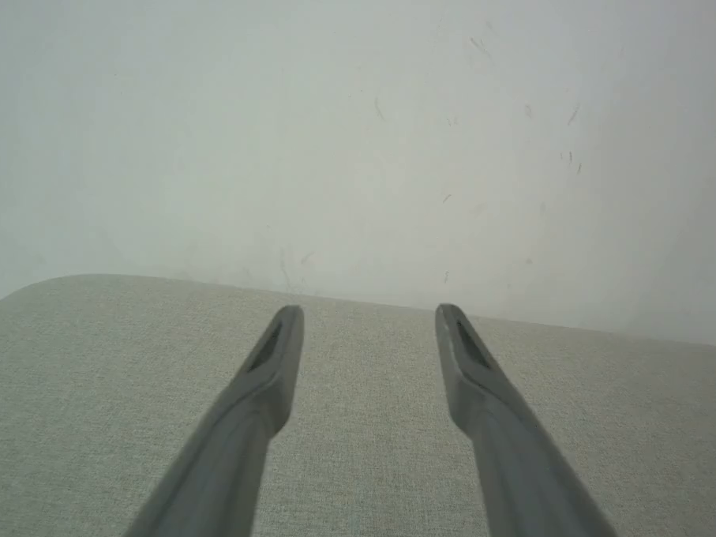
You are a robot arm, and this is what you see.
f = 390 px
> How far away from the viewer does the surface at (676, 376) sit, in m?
Depth: 0.416 m.
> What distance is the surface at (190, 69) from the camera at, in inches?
It's 20.7 in away.
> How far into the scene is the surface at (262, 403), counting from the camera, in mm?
Estimated at 81 mm.
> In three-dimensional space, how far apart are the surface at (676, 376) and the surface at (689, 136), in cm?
About 34.5 cm apart.
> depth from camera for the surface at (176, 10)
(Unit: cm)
49.5 cm or so.
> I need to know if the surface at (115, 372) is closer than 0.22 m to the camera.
No.
